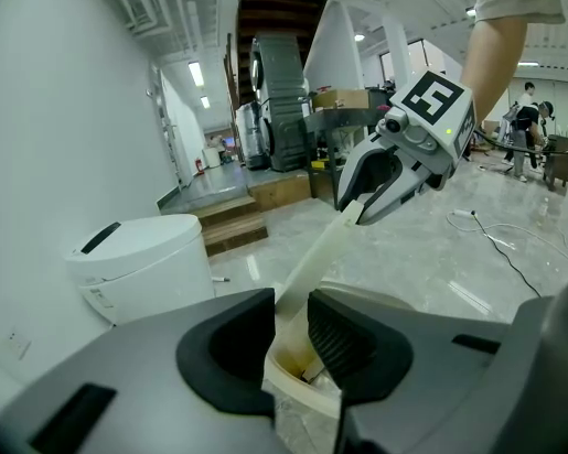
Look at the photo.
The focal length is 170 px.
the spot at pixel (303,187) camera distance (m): 1.9
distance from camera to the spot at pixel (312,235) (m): 1.3
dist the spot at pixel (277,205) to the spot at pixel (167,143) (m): 2.1
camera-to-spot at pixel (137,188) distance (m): 1.2
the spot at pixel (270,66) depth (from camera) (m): 1.4
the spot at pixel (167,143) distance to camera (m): 2.1
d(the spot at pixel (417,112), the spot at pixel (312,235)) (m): 1.1
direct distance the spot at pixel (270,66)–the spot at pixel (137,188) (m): 1.9
